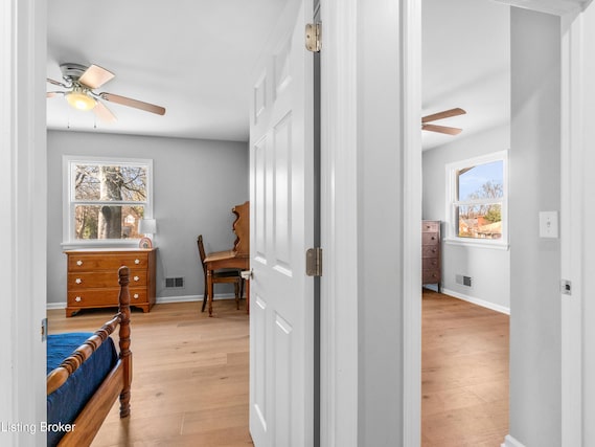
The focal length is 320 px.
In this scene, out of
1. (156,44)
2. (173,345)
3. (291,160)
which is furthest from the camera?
(173,345)

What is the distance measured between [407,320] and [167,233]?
454 centimetres

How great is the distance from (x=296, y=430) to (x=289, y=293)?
482 mm

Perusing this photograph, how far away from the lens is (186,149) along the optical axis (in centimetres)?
497

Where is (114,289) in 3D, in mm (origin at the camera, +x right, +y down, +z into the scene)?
(-2429, 874, 4194)

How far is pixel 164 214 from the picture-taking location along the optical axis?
4890mm

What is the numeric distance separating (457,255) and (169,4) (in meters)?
4.99

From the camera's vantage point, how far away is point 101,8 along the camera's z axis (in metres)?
2.00

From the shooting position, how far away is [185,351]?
9.94ft

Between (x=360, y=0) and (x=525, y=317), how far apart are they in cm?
160

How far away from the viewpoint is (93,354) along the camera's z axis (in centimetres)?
154

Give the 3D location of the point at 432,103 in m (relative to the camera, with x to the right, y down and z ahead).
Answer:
(1.49, -1.33, 3.55)

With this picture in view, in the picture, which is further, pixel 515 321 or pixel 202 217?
pixel 202 217

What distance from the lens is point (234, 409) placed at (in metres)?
2.10

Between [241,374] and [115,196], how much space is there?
11.5 feet

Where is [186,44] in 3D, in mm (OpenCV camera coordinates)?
(-849, -1369, 2426)

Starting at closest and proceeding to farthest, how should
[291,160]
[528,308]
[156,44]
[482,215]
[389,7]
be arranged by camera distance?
[389,7], [291,160], [528,308], [156,44], [482,215]

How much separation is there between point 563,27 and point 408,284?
4.19 feet

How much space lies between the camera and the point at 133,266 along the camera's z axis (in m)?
4.24

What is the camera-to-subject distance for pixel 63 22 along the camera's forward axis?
6.91 ft

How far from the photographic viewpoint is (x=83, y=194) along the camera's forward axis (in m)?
4.60

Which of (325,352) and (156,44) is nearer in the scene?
(325,352)

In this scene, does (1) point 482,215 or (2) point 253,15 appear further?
(1) point 482,215
